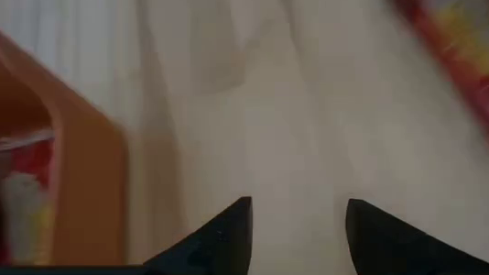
(1) How far ahead of the fingertips is the tub located at (83, 168), measured along the gripper's pointing direction in millimeters? Format: JSON
Solution: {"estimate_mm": 72}
(2) What's the lateral misalignment of the tub located at (83, 168) relative to the jaws in millimeters? Format: JSON Positive means left.
Solution: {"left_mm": 129}
